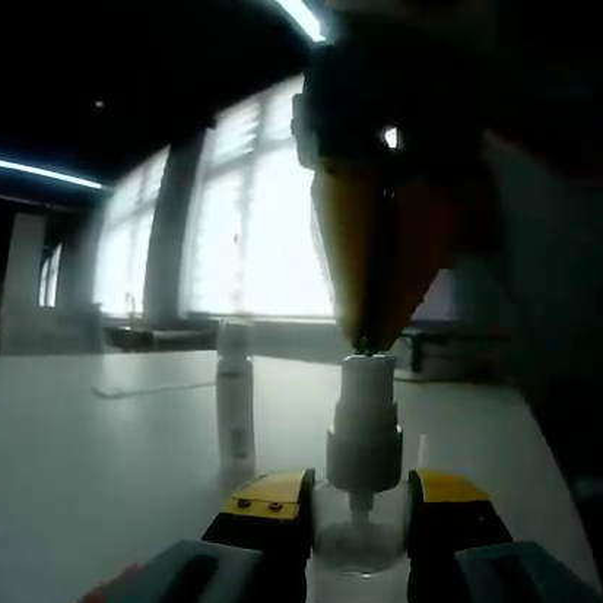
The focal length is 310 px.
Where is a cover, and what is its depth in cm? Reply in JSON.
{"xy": [365, 438], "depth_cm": 8.1}
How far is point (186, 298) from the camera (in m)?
2.111
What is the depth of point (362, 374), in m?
0.083
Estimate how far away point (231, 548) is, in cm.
5.8
